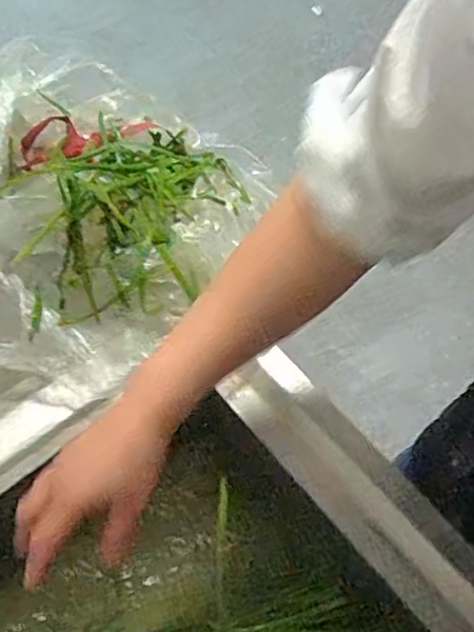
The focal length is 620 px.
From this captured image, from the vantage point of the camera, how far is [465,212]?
41.8cm

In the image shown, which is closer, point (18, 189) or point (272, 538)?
point (18, 189)

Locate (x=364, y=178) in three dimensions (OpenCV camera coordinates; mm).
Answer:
(78, -84, 385)

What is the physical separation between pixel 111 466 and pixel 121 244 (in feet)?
0.717

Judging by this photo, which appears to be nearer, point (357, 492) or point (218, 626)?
point (357, 492)

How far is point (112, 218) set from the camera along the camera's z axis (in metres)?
0.552

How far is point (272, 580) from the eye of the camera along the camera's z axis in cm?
60.3

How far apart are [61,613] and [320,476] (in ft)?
0.926

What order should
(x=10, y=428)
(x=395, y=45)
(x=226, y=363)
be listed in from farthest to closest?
(x=10, y=428)
(x=226, y=363)
(x=395, y=45)

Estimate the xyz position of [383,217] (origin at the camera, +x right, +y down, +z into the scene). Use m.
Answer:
(0.092, -0.062, 0.396)

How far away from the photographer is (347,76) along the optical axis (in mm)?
402

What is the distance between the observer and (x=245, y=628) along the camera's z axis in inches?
22.74

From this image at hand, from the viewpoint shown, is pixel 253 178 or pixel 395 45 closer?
pixel 395 45

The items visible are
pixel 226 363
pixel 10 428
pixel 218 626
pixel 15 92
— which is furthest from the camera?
pixel 15 92

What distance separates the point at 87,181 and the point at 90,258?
0.226 ft

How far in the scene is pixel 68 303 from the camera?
0.549 metres

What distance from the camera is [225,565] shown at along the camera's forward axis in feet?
1.994

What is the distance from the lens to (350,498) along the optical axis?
0.523 m

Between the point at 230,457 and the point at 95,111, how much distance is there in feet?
1.315

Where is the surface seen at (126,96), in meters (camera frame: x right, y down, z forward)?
(-0.124, -0.245, 0.684)

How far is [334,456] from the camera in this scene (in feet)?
1.767

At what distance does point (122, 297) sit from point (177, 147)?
0.764ft
